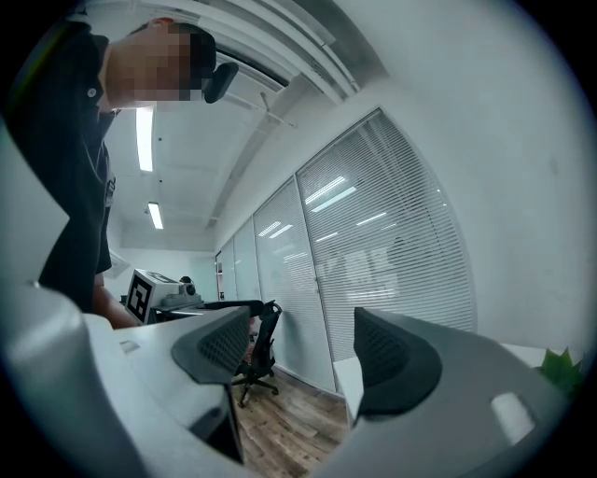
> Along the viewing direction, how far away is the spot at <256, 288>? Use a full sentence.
The camera is separated from the spot at <256, 288> by 2.09 metres.
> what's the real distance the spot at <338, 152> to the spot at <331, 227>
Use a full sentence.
The estimated distance from the spot at <331, 227> to the spot at <338, 152> is 0.72 metres.
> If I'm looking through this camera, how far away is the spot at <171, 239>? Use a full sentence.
From the look of it, the spot at <171, 239> is 3.82 metres from the camera.
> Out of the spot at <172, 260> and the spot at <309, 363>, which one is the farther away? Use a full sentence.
Given the spot at <172, 260> and the spot at <309, 363>, the farther one from the lens is the spot at <172, 260>.
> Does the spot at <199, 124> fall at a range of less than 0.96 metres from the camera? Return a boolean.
False
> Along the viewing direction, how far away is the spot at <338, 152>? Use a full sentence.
From where the picture was taken, the spot at <338, 152> is about 1.19 metres away.
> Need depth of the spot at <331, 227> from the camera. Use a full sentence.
The distance between the lens and the spot at <331, 227> is 1.19 metres.
